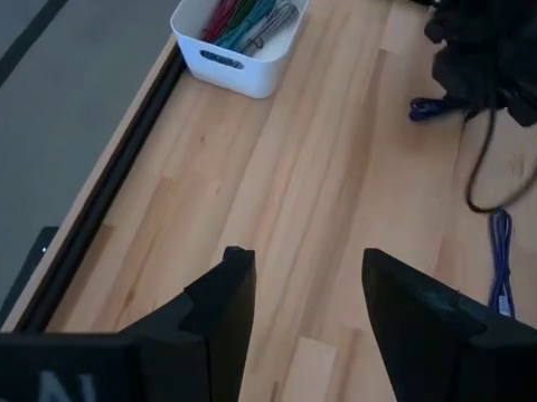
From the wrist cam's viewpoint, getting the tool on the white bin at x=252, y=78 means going up.
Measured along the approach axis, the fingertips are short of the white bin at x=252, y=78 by 37.5 cm.
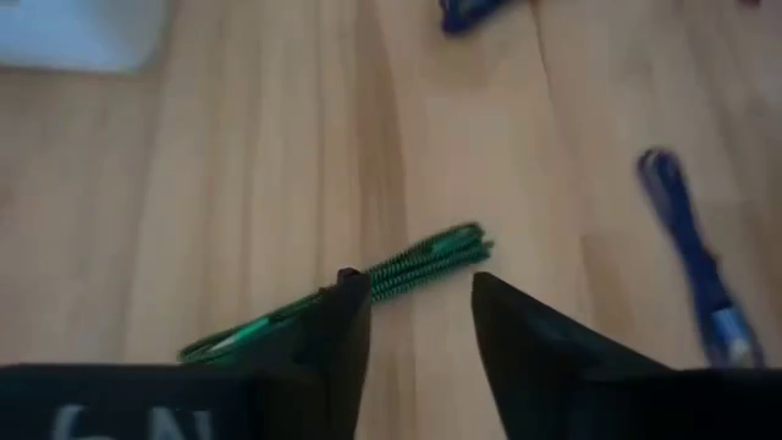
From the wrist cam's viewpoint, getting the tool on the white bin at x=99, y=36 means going up.
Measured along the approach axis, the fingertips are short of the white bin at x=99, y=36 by 13.2 cm.
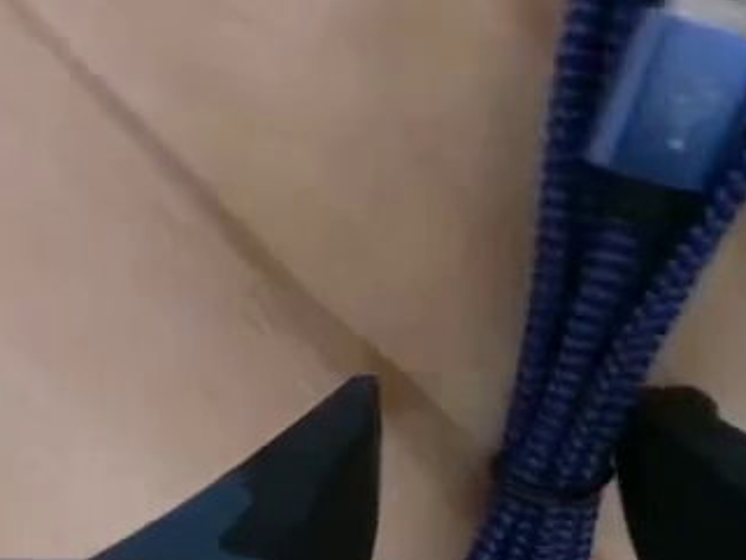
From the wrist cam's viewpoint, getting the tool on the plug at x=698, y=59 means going up.
